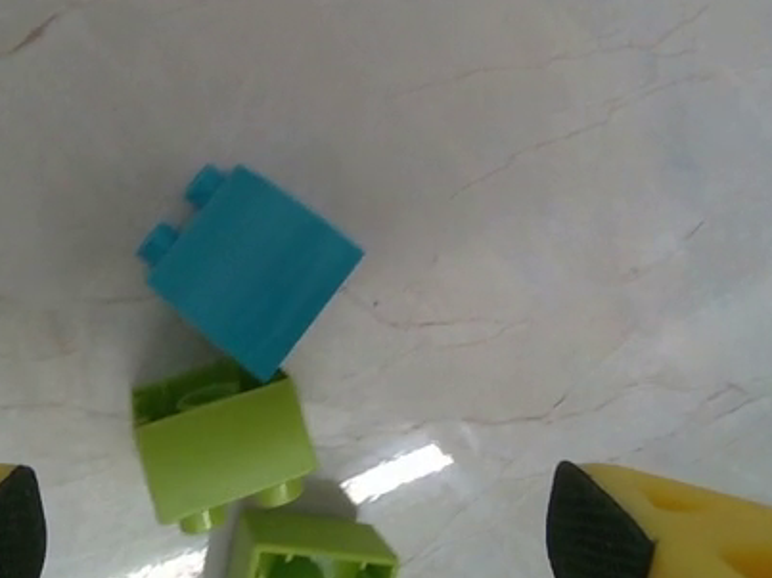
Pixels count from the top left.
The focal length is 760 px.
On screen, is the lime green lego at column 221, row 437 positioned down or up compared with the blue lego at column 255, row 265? down
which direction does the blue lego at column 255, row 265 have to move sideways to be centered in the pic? right
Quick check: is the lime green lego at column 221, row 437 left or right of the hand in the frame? left
